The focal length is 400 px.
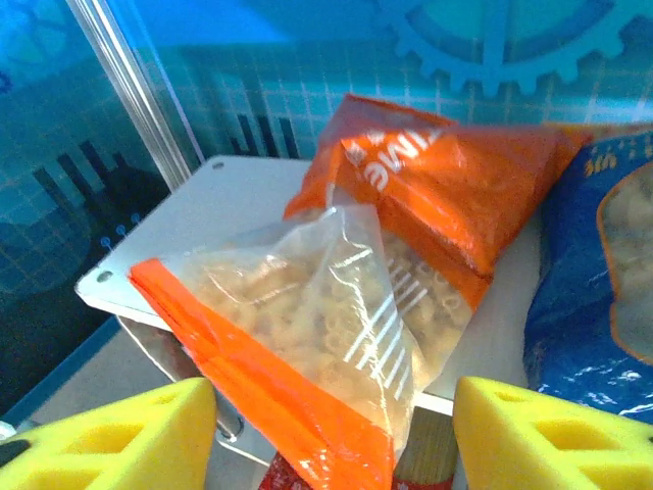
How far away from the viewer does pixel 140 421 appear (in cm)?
7.0

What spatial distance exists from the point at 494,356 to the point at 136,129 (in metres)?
0.76

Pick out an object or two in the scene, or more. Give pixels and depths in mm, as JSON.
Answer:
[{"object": "blue bag", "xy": [590, 296], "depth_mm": 181}, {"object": "orange bag", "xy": [352, 306], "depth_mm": 182}]

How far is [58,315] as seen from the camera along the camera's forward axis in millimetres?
707

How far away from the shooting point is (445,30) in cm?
39.9

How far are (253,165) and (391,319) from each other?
0.27m

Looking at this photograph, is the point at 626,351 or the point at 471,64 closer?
the point at 626,351

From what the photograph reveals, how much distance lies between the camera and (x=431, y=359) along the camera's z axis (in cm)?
19.1

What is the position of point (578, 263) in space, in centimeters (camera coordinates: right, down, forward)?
(12.3, 0.7, 19.5)

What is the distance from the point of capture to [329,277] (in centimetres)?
18.8

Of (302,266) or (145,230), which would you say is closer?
(302,266)

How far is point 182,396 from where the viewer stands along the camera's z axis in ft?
0.26

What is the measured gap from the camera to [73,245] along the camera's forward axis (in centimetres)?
70.1

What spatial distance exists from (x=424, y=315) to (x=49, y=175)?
688 millimetres

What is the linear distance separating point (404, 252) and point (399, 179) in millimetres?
44

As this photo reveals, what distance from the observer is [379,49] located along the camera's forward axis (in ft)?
1.47

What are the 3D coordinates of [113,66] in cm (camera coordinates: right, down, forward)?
(-36.4, -30.9, 67.1)

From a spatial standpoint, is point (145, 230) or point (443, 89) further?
point (443, 89)
